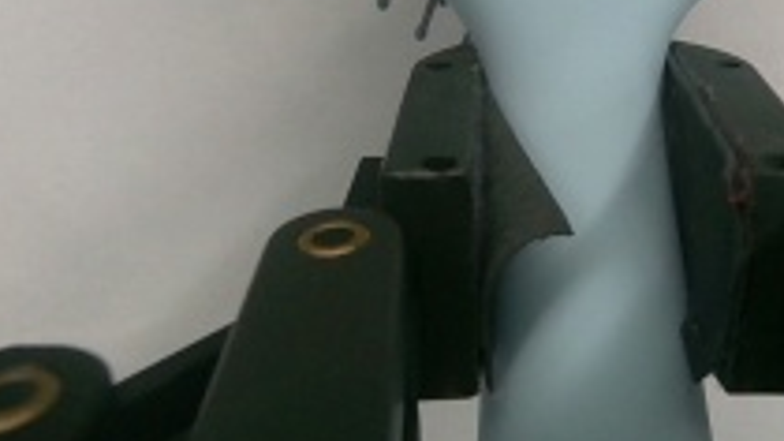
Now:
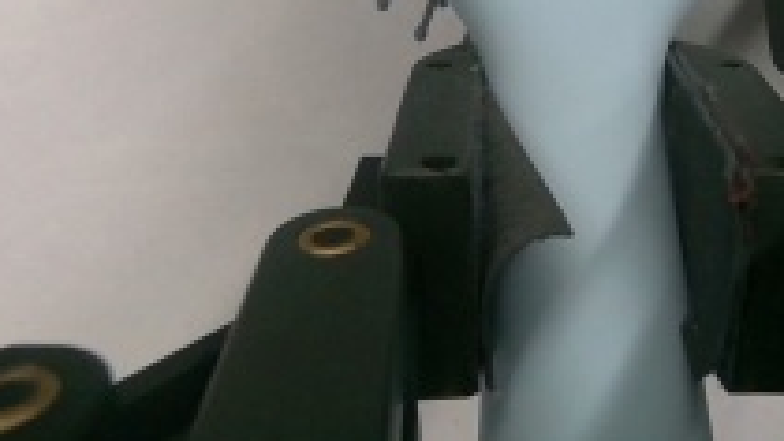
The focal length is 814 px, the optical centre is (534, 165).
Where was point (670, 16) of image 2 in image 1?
moved
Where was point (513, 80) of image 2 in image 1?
moved
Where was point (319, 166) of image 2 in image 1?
out of view
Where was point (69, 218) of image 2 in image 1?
out of view
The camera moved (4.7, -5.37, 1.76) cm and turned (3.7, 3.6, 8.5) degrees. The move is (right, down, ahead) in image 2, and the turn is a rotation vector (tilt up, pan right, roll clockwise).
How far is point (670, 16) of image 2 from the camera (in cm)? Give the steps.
In image 1: it moved, so can't triangulate
Depth ≈ 9.7 cm
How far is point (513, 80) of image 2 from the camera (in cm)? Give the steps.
In image 1: it moved, so can't triangulate
Depth ≈ 9.7 cm
